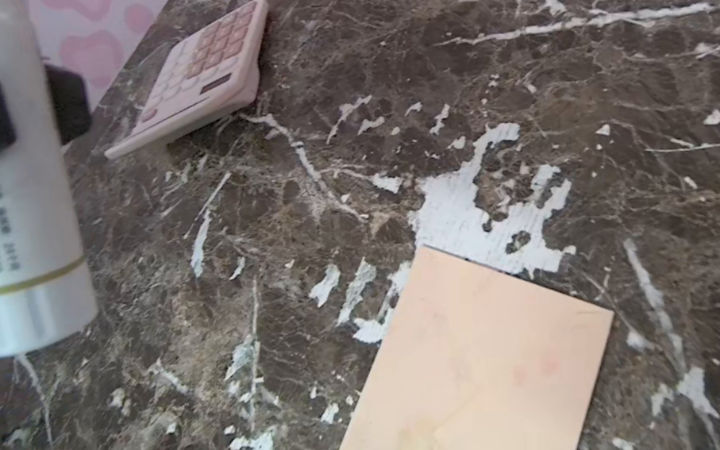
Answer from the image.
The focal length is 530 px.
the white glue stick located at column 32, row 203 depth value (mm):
142
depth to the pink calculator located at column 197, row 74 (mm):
474
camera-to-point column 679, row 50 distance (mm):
241
